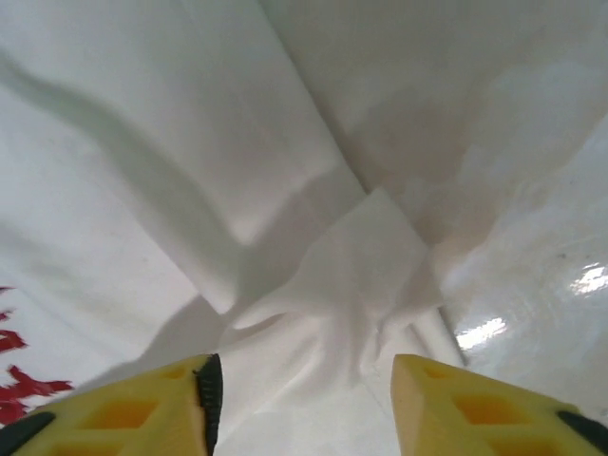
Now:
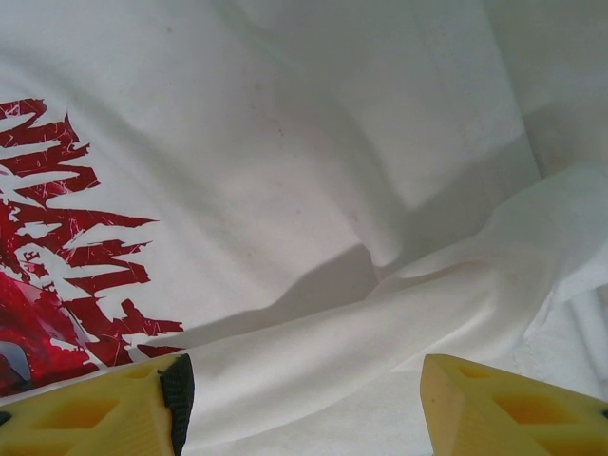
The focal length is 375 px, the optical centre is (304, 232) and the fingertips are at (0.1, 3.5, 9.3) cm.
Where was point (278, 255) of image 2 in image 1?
[134, 307]
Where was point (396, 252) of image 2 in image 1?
[232, 299]
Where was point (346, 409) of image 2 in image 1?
[231, 450]
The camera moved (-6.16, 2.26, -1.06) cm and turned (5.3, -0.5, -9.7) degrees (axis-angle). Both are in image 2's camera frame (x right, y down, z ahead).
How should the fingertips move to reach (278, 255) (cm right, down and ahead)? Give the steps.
Match in image 1: (134, 307)
Lens distortion: small
With the camera's turn undone = (134, 307) rotated by (-5.3, 0.5, 9.7) degrees = (121, 313)
Parallax in x = 121 - 278 = -157 px
Pixels from centre = 121 - 304 = -183 px
Depth = (focal length * move right - pixels from centre * move ahead) / parallax = (375 * (-6.16) - (-183) * (-1.06)) / (-157) = (-2310 - 193.98) / (-157) = -2503.98 / (-157) = 15.9 cm
Right of the camera = (x - centre x) * depth / focal length = (278 - 304) * 15.9 / 375 = -1.1 cm
Down from the camera = (y - centre y) * depth / focal length = (255 - 232) * 15.9 / 375 = 1.0 cm
From the fingertips = (right, down, depth) - fingertips = (-1.1, 1.0, 15.9) - (0.1, 3.5, 9.3) = (-1.2, -2.5, 6.6) cm
Between the fingers? no
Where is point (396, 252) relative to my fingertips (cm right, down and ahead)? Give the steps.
Match in image 1: (232, 299)
Lens distortion: small
With the camera's turn undone = (232, 299) rotated by (-5.3, 0.5, 9.7) degrees = (221, 322)
Parallax in x = 221 - 396 = -175 px
Pixels from centre = 221 - 304 = -83 px
Depth = (focal length * move right - pixels from centre * move ahead) / parallax = (375 * (-6.16) - (-83) * (-1.06)) / (-175) = (-2310 - 87.98) / (-175) = -2397.98 / (-175) = 13.7 cm
Right of the camera = (x - centre x) * depth / focal length = (396 - 304) * 13.7 / 375 = 3.4 cm
Down from the camera = (y - centre y) * depth / focal length = (252 - 232) * 13.7 / 375 = 0.7 cm
From the fingertips = (right, down, depth) - fingertips = (3.4, 0.7, 13.7) - (0.1, 3.5, 9.3) = (3.3, -2.8, 4.4) cm
Between the fingers? no
